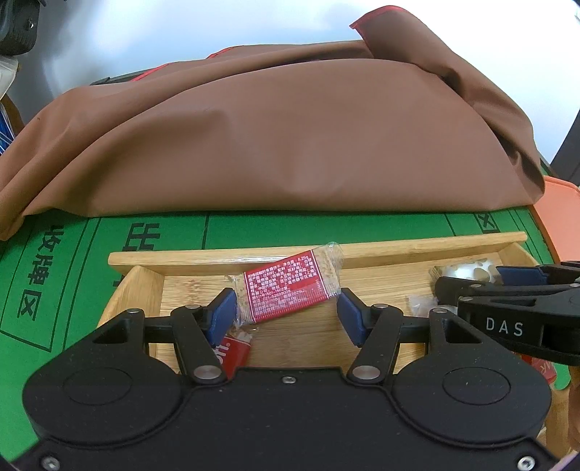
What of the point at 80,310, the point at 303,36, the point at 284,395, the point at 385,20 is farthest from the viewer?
the point at 303,36

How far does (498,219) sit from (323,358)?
0.262 m

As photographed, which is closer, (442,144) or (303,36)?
(442,144)

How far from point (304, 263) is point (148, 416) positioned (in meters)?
0.130

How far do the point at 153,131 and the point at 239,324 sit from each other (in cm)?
15.7

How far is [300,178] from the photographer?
210mm

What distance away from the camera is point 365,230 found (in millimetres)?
230

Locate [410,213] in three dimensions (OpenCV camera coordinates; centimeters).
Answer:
(11.7, -1.5, 24.4)

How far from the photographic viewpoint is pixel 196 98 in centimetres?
19.3

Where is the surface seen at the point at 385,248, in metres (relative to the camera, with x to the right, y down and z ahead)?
(0.069, 0.015, 0.186)

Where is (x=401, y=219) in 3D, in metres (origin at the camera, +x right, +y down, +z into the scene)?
(0.105, -0.009, 0.239)

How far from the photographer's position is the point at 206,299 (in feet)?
0.568

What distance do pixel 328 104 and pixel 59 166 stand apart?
0.254 m

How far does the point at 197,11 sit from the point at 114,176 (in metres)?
0.559

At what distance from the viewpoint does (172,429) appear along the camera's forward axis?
3.9 cm

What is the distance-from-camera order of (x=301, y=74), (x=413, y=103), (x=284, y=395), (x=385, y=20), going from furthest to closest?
(x=385, y=20) → (x=413, y=103) → (x=301, y=74) → (x=284, y=395)

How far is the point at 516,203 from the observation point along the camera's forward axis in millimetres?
248

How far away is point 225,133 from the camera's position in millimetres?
197

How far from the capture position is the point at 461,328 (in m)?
0.076

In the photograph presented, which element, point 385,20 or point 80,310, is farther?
point 385,20

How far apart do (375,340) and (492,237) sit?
20.2cm

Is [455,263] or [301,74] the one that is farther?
[301,74]

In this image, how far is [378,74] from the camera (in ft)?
0.877
